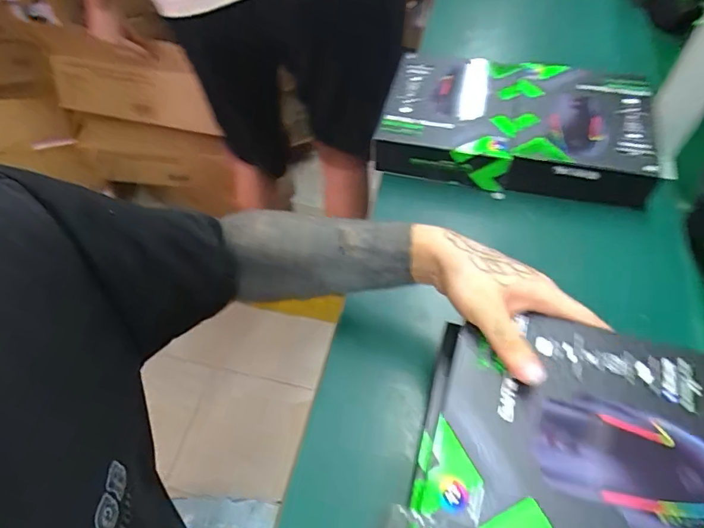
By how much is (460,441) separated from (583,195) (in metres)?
0.356

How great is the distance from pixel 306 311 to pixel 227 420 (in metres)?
0.337

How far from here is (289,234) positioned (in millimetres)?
407

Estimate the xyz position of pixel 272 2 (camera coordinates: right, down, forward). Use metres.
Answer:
(-0.098, -0.322, 0.578)

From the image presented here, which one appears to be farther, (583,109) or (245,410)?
(245,410)

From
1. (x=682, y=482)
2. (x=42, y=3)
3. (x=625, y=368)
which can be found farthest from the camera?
(x=42, y=3)

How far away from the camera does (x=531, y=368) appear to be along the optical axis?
0.307 m

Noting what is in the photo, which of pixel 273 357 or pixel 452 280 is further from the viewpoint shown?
pixel 273 357

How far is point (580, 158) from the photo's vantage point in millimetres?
520

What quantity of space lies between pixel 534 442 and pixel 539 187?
1.079ft

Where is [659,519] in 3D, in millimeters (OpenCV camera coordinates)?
(177, 147, 270)

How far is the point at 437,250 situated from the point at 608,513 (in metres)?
0.197

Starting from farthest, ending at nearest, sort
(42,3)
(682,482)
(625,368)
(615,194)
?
(42,3) > (615,194) > (625,368) > (682,482)

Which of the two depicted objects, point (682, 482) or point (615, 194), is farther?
point (615, 194)

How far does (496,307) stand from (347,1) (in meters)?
0.432

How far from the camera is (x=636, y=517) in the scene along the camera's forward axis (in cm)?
27.2

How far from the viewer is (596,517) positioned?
0.898ft

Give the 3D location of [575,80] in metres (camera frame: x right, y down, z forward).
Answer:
(0.274, -0.225, 0.577)

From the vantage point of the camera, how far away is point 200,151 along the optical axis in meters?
1.064

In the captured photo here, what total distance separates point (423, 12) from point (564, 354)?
4.204 feet

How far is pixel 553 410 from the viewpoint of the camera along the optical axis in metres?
0.310

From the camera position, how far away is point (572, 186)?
52.9 cm

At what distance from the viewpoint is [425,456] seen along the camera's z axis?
13.68 inches
